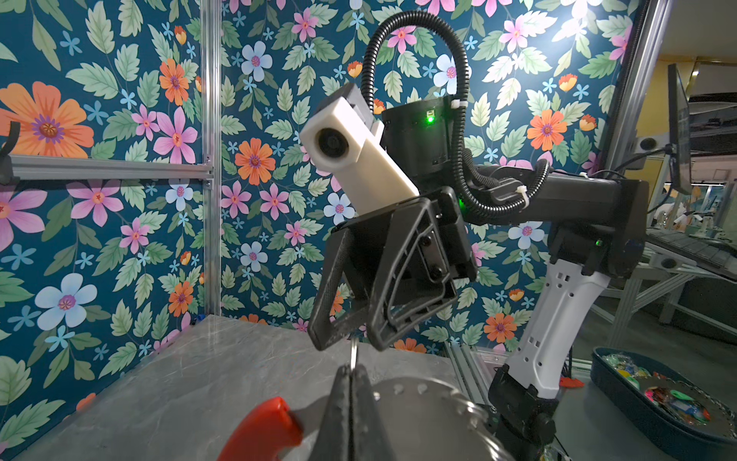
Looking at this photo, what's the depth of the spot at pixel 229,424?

45.7 centimeters.

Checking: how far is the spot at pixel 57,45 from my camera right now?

It's 38.4 centimeters away.

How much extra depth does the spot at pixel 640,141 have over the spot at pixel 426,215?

I'd say 41.5 centimeters.

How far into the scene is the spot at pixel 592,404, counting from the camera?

Roughly 58.9 centimeters.

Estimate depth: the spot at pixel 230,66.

69.6 centimeters.

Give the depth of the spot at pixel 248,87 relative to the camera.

About 70.0 centimeters.

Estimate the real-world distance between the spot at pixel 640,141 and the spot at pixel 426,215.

Looks like 75.1 centimeters.

